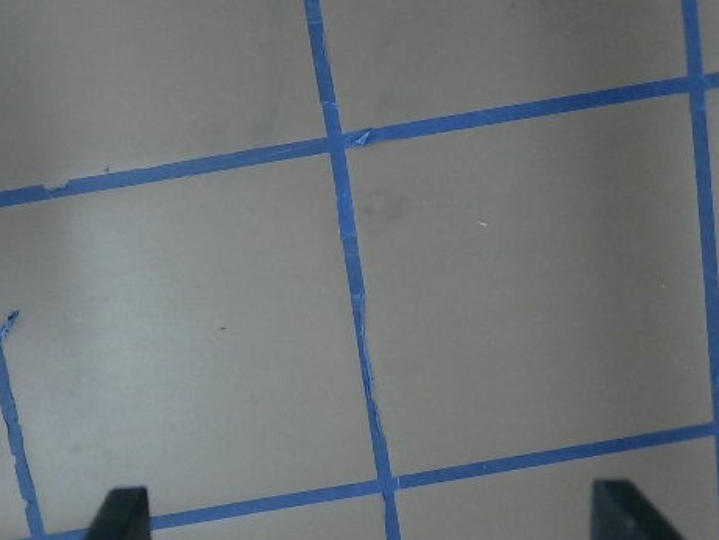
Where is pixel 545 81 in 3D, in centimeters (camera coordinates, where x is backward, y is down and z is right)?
(-46.6, -12.0, 11.8)

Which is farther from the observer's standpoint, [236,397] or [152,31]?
[236,397]

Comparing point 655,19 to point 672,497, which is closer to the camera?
point 655,19

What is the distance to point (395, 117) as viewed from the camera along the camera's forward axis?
1.513ft

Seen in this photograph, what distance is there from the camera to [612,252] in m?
0.491

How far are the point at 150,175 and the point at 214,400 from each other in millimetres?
155

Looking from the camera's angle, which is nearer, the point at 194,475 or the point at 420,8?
the point at 420,8

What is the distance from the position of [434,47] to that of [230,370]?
0.814 ft

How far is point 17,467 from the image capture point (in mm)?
480

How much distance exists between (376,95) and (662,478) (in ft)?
1.084

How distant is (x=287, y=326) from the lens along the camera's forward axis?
1.573ft

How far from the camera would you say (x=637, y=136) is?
0.478m

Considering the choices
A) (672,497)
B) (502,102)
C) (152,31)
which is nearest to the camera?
(152,31)

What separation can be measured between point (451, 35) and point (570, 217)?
0.465ft

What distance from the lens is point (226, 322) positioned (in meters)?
0.475

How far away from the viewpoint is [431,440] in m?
0.503

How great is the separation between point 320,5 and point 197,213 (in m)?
0.152

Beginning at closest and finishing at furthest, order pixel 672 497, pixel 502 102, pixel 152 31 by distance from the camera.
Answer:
pixel 152 31, pixel 502 102, pixel 672 497

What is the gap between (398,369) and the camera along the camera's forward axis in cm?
49.2

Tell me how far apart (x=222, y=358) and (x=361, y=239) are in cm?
12.1

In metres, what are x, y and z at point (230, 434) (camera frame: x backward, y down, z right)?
(-0.489, 0.111, -0.088)

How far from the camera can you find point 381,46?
1.483ft

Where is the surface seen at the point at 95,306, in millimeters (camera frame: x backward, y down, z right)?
(-465, 24, -172)
